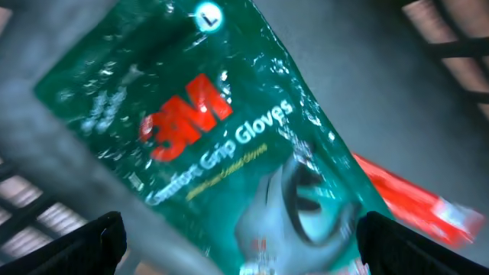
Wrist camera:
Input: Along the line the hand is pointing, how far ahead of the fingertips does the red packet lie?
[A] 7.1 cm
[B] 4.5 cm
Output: [A]
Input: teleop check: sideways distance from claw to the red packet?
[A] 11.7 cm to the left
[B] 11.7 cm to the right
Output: [B]
